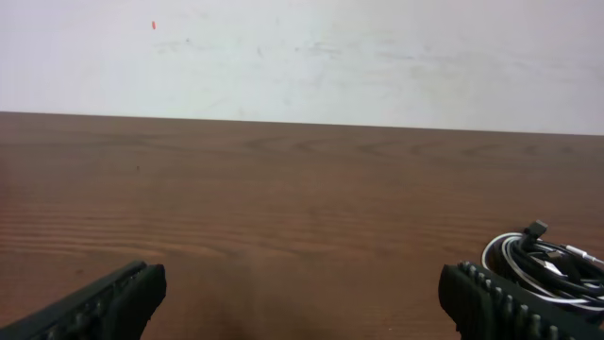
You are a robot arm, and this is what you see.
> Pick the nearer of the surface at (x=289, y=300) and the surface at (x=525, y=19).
the surface at (x=289, y=300)
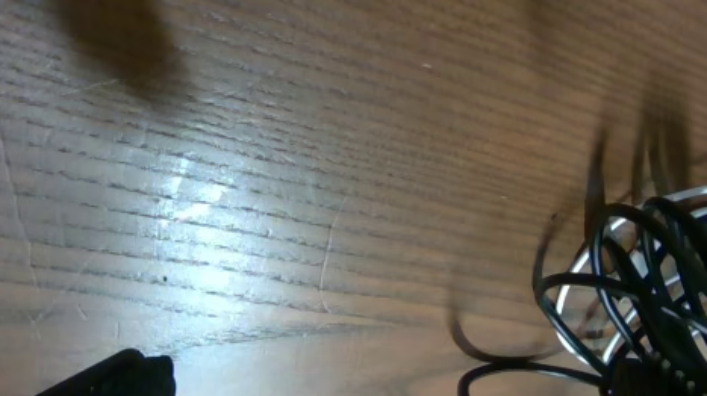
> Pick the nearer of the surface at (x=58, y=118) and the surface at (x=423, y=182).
the surface at (x=58, y=118)
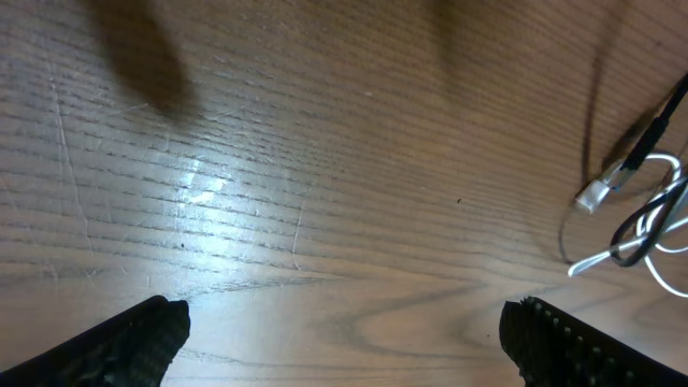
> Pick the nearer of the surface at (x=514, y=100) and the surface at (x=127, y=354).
the surface at (x=127, y=354)
